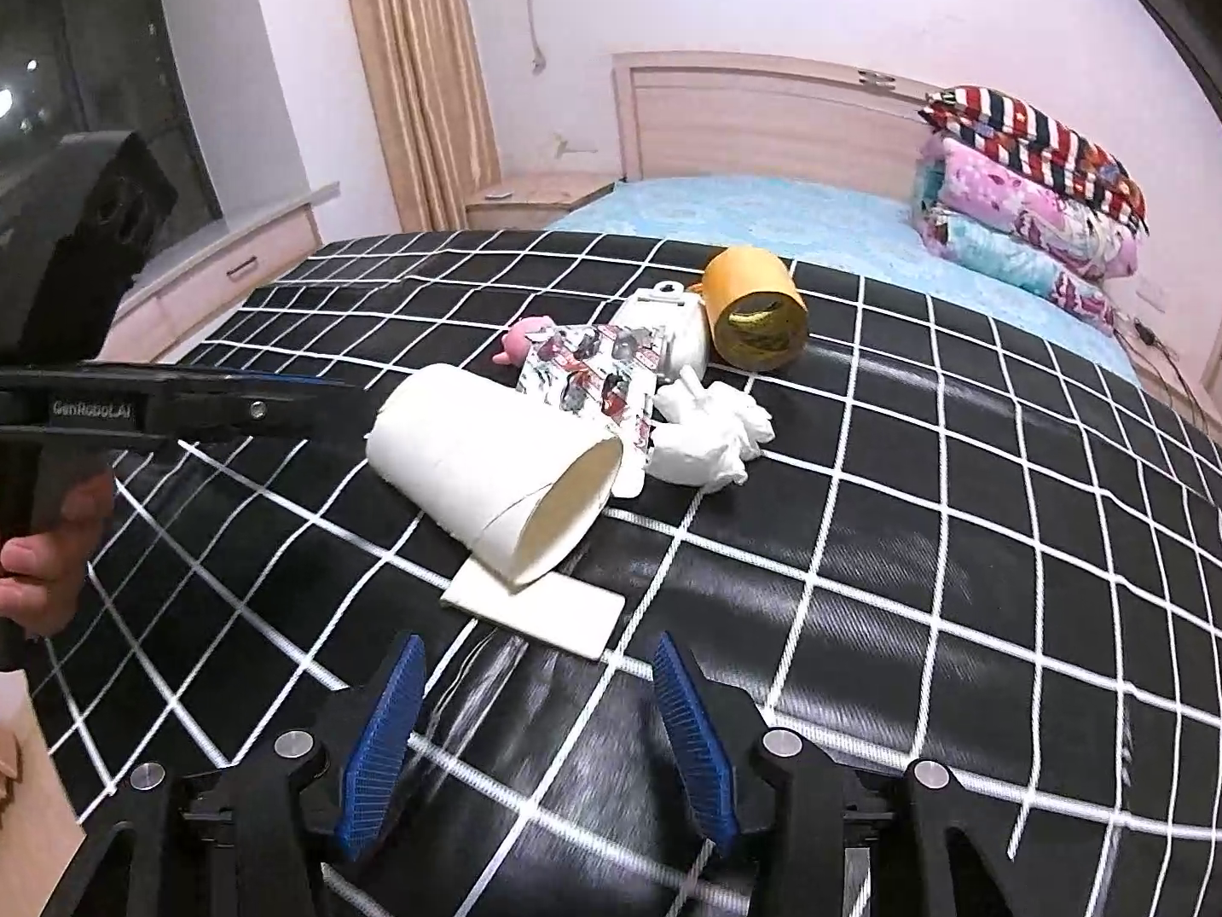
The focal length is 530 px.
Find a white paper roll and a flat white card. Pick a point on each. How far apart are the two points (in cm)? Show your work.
White paper roll: at (482, 465), depth ~ 17.0 cm
Flat white card: at (541, 601), depth ~ 16.7 cm
Difference across the image ~ 4.8 cm
Depth difference = 17.0 - 16.7 = 0.3 cm
Straight-line distance = sqrt(difference across the image**2 + depth difference**2) = sqrt(4.8**2 + 0.3**2) = 4.8 cm
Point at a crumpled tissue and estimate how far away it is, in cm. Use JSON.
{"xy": [708, 439], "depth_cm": 16.6}
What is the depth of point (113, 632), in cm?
19.4
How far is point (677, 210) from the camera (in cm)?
120.8
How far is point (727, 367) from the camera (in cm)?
23.8
